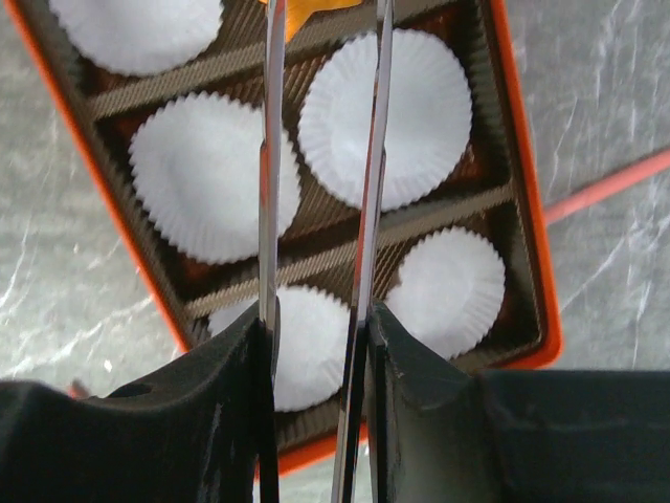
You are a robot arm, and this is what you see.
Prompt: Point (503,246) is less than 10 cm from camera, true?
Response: no

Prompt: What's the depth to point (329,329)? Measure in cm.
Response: 27.4

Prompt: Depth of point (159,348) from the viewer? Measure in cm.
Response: 28.4

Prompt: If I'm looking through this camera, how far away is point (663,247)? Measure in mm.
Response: 332

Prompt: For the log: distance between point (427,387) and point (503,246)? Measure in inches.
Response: 8.7

